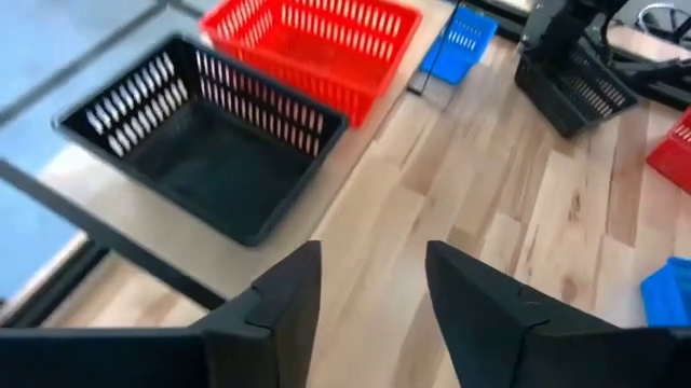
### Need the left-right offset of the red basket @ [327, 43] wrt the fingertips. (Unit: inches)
Left 1.2 inches

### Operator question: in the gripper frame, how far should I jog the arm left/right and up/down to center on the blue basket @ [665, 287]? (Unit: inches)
Right 13.3 inches / down 6.6 inches

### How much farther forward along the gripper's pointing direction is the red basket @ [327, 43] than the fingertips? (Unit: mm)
286 millimetres

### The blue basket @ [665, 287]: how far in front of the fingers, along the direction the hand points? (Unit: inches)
8.9 inches

